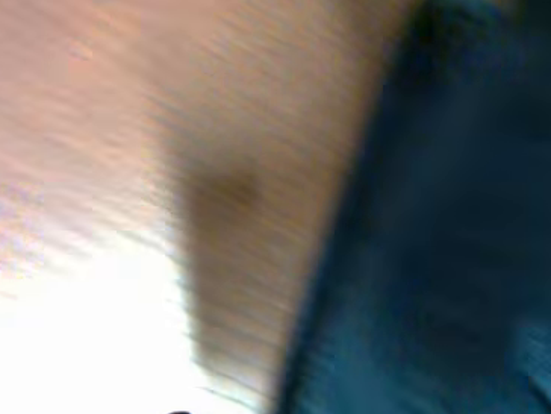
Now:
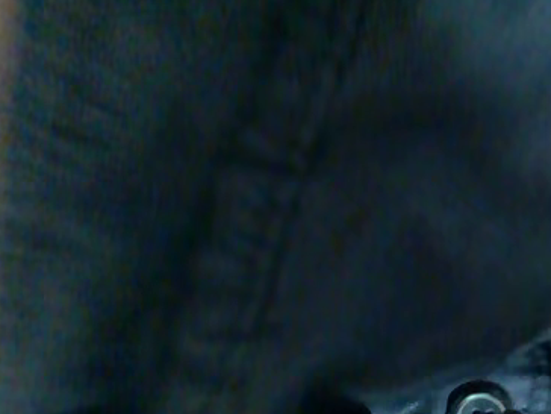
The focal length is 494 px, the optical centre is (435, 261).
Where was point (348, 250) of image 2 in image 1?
[510, 232]
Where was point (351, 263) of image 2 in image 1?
[510, 239]
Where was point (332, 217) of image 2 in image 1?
[504, 211]
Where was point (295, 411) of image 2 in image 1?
[464, 317]
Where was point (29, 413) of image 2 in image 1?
[340, 273]
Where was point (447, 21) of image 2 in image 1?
out of view
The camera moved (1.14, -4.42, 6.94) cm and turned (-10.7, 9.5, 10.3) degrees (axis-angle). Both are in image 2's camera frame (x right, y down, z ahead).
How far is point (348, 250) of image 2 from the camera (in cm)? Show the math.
Match in image 1: (510, 232)
Lens distortion: small
With the camera's turn undone = (510, 232) rotated by (10.7, -9.5, -10.3) degrees = (414, 132)
Disparity in y = 132 − 250 = -118 px
Pixels from centre = 132 − 261 = -129 px
Depth = (focal length × move down − pixels from centre × move ahead) / disparity = (494 × (-4.42) − (-129) × 6.94) / (-118) = (-2183.48 − (-895.26)) / (-118) = -1288.22 / (-118) = 10.9 cm
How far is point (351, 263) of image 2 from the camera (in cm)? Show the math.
Match in image 1: (510, 239)
Lens distortion: small
With the camera's turn undone = (510, 239) rotated by (10.7, -9.5, -10.3) degrees = (415, 140)
Disparity in y = 140 − 263 = -123 px
Pixels from centre = 140 − 261 = -121 px
Depth = (focal length × move down − pixels from centre × move ahead) / disparity = (494 × (-4.42) − (-121) × 6.94) / (-123) = (-2183.48 − (-839.74)) / (-123) = -1343.74 / (-123) = 10.9 cm
